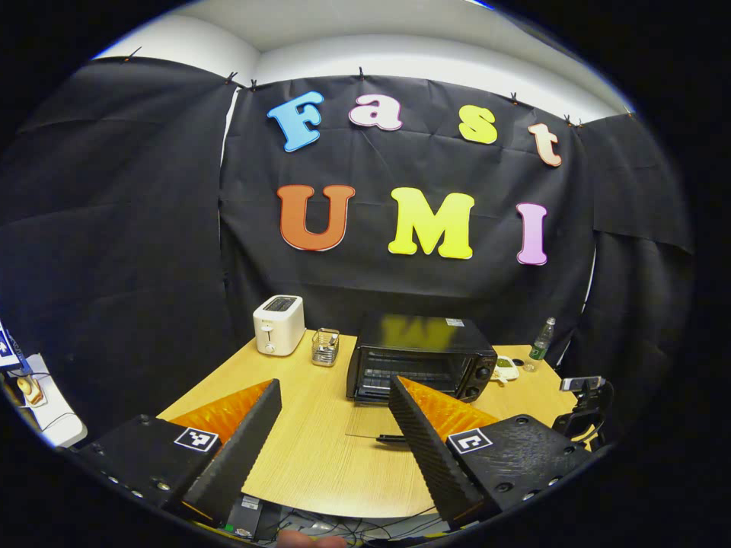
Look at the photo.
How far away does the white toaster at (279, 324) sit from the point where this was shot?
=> 24.4 in
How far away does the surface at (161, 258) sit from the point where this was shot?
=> 21.8 in
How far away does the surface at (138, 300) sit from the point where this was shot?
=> 18.6 in
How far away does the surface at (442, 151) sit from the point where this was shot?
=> 31.8 in
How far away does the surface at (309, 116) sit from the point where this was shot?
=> 31.0 in
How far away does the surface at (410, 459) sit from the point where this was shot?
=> 12.7 in
